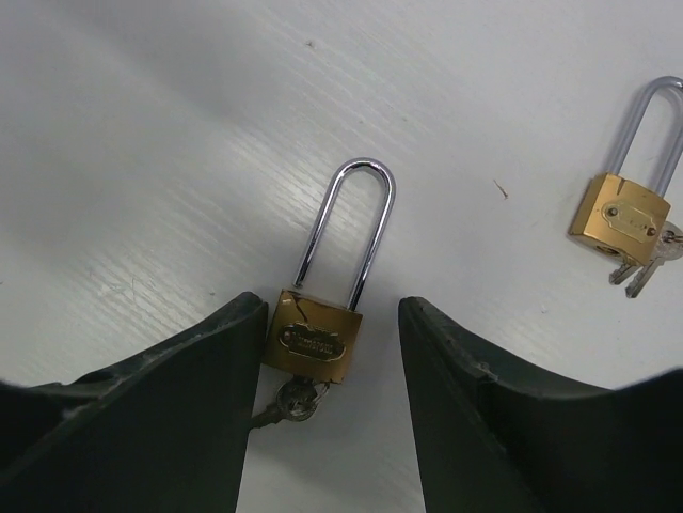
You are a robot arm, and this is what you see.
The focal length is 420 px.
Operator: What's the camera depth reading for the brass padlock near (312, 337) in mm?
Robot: 141
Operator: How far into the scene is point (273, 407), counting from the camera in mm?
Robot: 152
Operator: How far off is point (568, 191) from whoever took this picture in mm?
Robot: 164
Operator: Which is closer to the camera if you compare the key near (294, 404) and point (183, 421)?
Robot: point (183, 421)
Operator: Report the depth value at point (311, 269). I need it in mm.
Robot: 154
